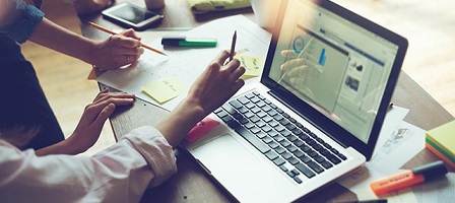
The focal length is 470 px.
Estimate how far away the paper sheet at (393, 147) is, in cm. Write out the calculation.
Edges: (419, 127), (381, 171)
Real span across the view ≈ 10.1 cm
Span in pixels = √((419 - 381)² + (171 - 127)²) = 58 px
Distance from the camera = focal length · real span / span in pixels = 470 · 10.1 / 58 = 81.8 cm
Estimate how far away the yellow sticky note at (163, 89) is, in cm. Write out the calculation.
Edges: (141, 91), (184, 88)
Real span across the view ≈ 9.2 cm
Span in pixels = √((184 - 141)² + (91 - 88)²) = 43 px
Distance from the camera = focal length · real span / span in pixels = 470 · 9.2 / 43 = 100.6 cm
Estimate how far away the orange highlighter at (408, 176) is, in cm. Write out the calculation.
Edges: (372, 190), (446, 166)
Real span across the view ≈ 12.3 cm
Span in pixels = √((446 - 372)² + (190 - 166)²) = 78 px
Distance from the camera = focal length · real span / span in pixels = 470 · 12.3 / 78 = 74.1 cm
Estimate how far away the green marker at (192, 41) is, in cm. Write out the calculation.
Edges: (161, 41), (217, 42)
Real span across the view ≈ 13.7 cm
Span in pixels = √((217 - 161)² + (42 - 41)²) = 56 px
Distance from the camera = focal length · real span / span in pixels = 470 · 13.7 / 56 = 115.0 cm
